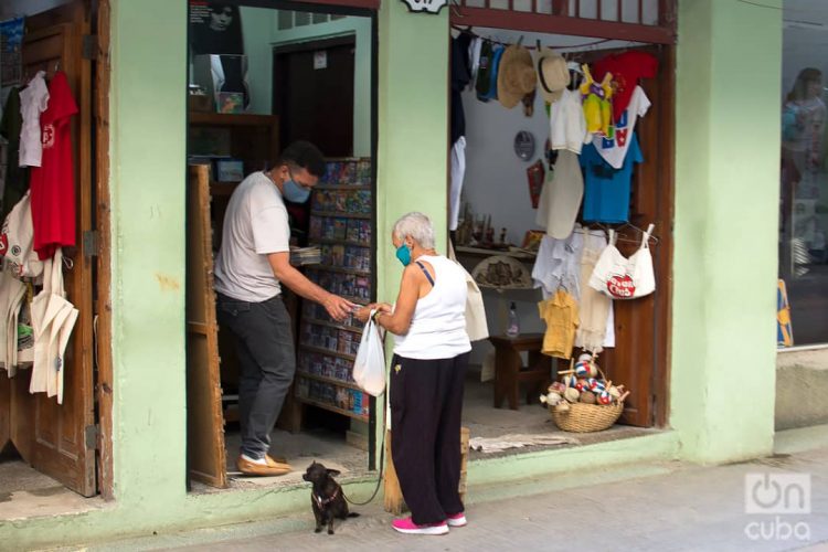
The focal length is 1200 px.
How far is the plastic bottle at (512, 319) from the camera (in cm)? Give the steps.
Edges: (516, 302), (512, 337)
True size ~ 27.5 cm
Size in pixels = sqrt((516 - 512)**2 + (337 - 302)**2) = 35 px
Depth = focal length * true size / size in pixels = 1200 * 27.5 / 35 = 942.9 cm
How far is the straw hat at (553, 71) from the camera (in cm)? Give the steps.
Edges: (545, 47), (552, 102)
True size ~ 36.2 cm
Size in pixels = sqrt((552 - 545)**2 + (102 - 47)**2) = 55 px
Depth = focal length * true size / size in pixels = 1200 * 36.2 / 55 = 789.8 cm
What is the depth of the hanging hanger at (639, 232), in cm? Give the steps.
Edges: (615, 231), (655, 229)
True size ~ 27.9 cm
Size in pixels = sqrt((655 - 615)**2 + (231 - 229)**2) = 40 px
Depth = focal length * true size / size in pixels = 1200 * 27.9 / 40 = 837.0 cm
